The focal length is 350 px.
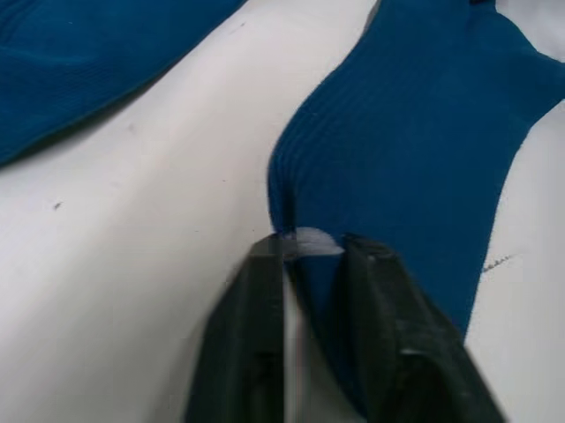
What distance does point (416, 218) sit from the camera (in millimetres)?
113

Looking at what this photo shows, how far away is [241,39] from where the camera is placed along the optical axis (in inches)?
5.65

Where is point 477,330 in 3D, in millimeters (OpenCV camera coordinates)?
(59, 36, 104)

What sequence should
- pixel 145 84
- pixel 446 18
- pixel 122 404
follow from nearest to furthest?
pixel 122 404 < pixel 145 84 < pixel 446 18

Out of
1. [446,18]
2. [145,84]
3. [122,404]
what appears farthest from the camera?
[446,18]

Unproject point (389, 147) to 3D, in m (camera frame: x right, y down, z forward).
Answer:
(0.038, -0.022, 0.122)

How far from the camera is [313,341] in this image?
0.087 meters

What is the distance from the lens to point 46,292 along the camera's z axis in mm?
86

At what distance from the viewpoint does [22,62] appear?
9.5cm

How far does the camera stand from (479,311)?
0.351ft

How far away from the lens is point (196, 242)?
98 mm

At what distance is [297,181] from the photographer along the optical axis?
0.326ft

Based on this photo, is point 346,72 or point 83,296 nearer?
point 83,296

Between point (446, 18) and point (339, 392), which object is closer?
point (339, 392)

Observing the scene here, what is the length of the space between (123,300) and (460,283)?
0.323 feet

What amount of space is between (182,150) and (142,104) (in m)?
0.022

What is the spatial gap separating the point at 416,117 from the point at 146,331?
0.118 meters

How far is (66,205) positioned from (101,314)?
33 millimetres

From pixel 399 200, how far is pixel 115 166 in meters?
0.090

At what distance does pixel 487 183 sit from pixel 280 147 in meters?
0.081

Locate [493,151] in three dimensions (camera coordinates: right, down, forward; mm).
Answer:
(85, -24, 139)

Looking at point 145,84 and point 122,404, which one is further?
point 145,84

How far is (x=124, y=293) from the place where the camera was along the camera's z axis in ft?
0.291
